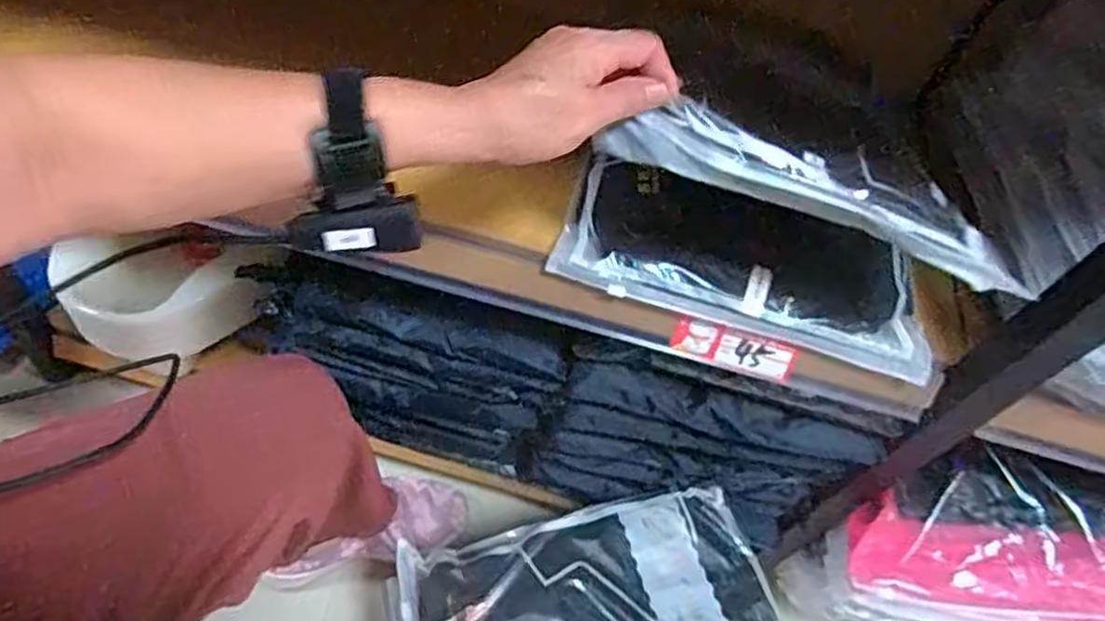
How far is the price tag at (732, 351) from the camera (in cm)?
52.9
